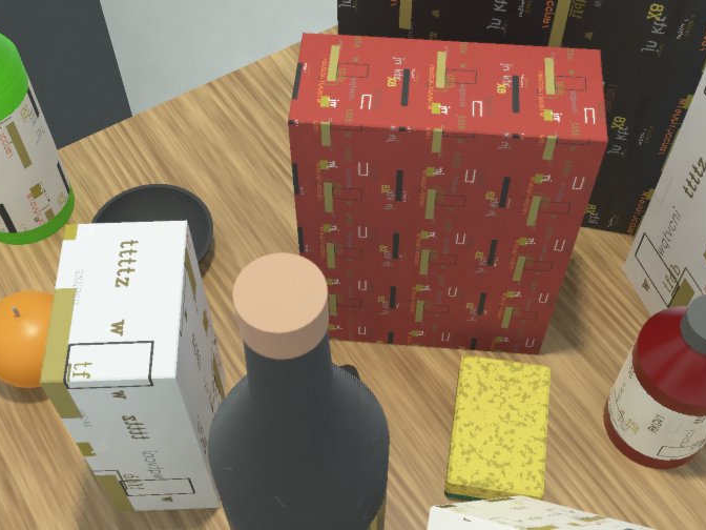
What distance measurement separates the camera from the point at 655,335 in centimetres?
52.4

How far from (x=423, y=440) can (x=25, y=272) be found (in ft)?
0.99

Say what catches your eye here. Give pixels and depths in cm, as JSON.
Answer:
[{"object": "box", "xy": [136, 362], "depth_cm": 43.6}, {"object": "sponge", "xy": [498, 430], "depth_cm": 57.2}]

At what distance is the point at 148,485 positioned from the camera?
53.8 centimetres

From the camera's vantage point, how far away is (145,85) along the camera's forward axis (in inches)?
75.42

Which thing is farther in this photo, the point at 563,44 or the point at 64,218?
the point at 64,218

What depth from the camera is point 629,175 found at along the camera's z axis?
0.63m

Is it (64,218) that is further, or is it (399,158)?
(64,218)

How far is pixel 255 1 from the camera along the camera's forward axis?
2056mm

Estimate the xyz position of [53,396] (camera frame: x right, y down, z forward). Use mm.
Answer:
(-140, 61, 444)

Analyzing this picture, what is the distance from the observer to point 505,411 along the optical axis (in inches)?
22.79

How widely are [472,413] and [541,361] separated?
0.251 feet

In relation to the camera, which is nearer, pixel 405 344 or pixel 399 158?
pixel 399 158

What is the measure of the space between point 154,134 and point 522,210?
34.8cm

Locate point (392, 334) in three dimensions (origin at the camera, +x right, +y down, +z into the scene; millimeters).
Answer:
(26, 46, 624)

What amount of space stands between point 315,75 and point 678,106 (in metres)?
0.24

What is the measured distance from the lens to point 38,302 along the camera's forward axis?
591 millimetres

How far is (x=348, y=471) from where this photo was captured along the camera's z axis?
36.9 centimetres
